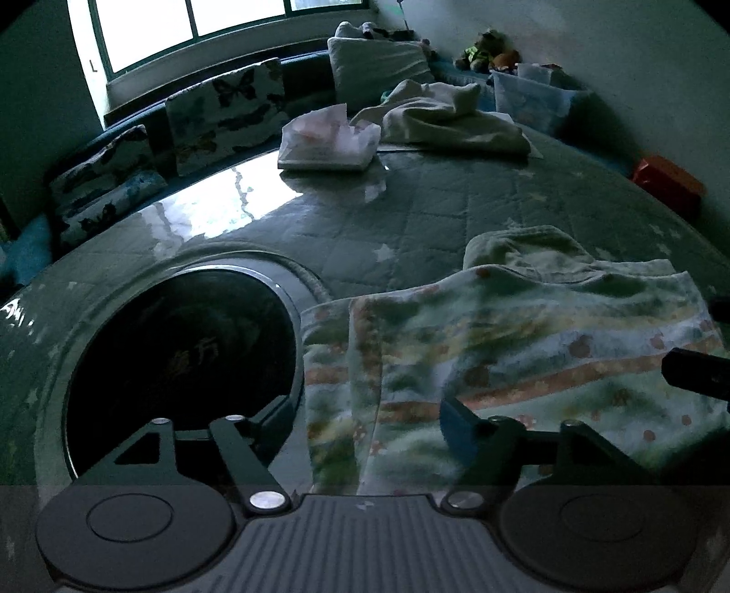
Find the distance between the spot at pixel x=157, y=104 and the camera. Around 121.6 cm
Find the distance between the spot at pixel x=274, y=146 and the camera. Around 140.0 cm
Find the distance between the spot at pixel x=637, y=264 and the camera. Around 23.5 cm
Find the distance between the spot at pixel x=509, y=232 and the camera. Around 25.4 cm
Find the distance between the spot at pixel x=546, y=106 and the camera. Around 109.1 cm
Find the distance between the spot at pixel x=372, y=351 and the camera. Around 19.0 cm
